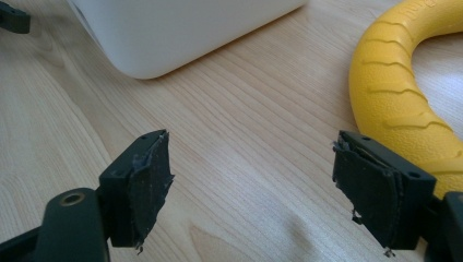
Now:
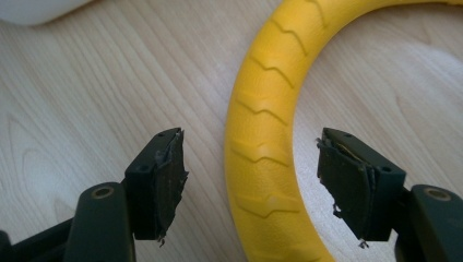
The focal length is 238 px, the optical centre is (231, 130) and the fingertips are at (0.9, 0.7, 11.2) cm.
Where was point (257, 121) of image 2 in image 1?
[404, 99]
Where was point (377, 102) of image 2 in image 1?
out of view
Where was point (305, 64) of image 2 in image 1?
[411, 64]
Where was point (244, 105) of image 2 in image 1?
[382, 91]
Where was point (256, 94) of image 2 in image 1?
[390, 81]
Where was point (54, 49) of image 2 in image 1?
[165, 95]
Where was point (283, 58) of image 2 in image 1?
[397, 57]
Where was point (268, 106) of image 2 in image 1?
[408, 86]
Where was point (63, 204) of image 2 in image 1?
[201, 231]
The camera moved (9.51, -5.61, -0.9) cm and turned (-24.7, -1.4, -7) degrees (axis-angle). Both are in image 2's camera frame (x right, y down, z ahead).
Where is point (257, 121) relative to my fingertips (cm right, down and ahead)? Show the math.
In image 1: (404, 99)
Lens distortion: small
Without the rotation = (404, 99) rotated by (24.7, 1.4, 7) degrees = (450, 7)
Shift in x = 450 - 257 = 193 px
Pixels from centre = 450 - 231 = 219 px
Depth = (focal length * move right - pixels from centre * move ahead) / shift = (238 * 9.51 - 219 * (-0.9)) / 193 = (2263.38 - (-197.1)) / 193 = 2460.48 / 193 = 12.7 cm
Right of the camera = (x - centre x) * depth / focal length = (257 - 231) * 12.7 / 238 = 1.4 cm
Down from the camera = (y - centre y) * depth / focal length = (121 - 130) * 12.7 / 238 = -0.5 cm
Offset = (right, down, depth) - fingertips = (1.4, -0.5, 12.7) - (0.9, 0.7, 11.2) = (0.5, -1.2, 1.5) cm
If I closed now, would that point be between the fingertips? no
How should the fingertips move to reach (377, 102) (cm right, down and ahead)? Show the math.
In image 1: out of view, so can't triangulate
Estimated depth ≈ 16.8 cm
Right of the camera = (x - centre x) * depth / focal length = (377 - 231) * 16.8 / 238 = 10.3 cm
Down from the camera = (y - centre y) * depth / focal length = (102 - 130) * 16.8 / 238 = -2.0 cm
Offset = (right, down, depth) - fingertips = (10.3, -2.0, 16.8) - (0.9, 0.7, 11.2) = (9.4, -2.7, 5.6) cm
If I closed now, would that point be between the fingertips? no
